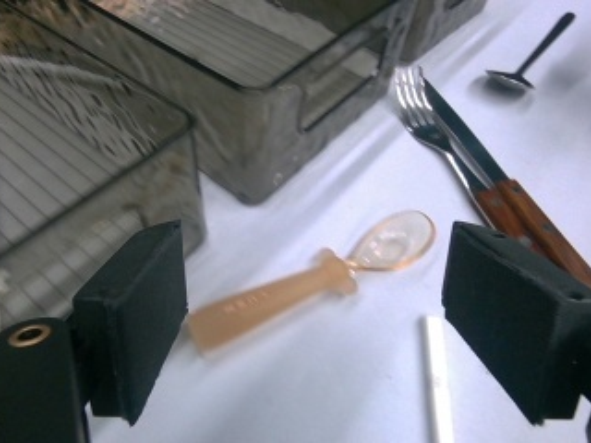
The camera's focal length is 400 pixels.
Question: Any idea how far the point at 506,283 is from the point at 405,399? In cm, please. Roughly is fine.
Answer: approx 12 cm

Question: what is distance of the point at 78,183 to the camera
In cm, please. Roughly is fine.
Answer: The camera is 22 cm from the point at 78,183.

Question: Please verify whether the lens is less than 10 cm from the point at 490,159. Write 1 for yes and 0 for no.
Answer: 0

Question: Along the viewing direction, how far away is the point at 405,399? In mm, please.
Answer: I'd say 175 mm.

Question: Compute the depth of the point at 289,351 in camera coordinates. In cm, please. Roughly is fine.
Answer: Roughly 18 cm.

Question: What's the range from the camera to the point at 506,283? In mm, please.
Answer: Approximately 79 mm.

